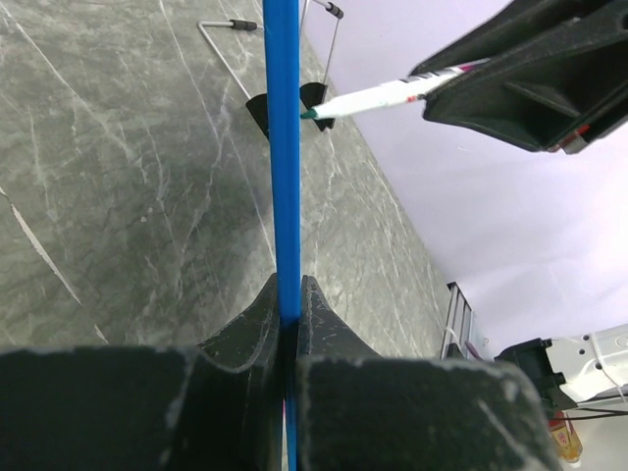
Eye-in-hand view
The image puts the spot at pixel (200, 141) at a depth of 13.7 inches.
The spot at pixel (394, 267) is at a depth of 23.1 inches.
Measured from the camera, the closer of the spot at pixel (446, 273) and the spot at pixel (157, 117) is the spot at pixel (157, 117).
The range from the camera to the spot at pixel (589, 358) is 17.0 inches.
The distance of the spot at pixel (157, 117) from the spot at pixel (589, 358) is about 20.3 inches.
